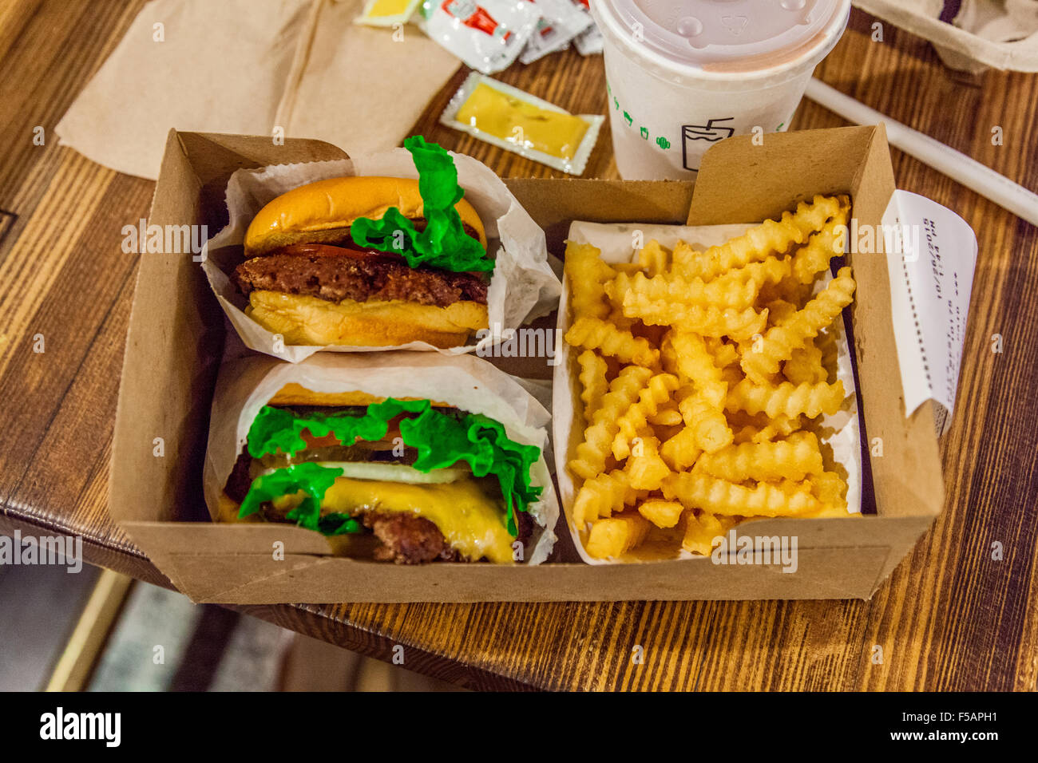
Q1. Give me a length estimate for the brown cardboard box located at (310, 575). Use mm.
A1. 292 mm

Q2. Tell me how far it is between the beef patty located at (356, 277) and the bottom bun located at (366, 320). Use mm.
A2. 17 mm

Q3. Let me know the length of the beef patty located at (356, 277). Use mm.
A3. 97 mm

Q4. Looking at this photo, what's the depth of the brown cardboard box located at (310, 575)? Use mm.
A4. 381 mm

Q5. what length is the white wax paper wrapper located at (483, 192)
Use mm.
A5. 139 mm

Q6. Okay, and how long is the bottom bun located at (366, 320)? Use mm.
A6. 95 mm

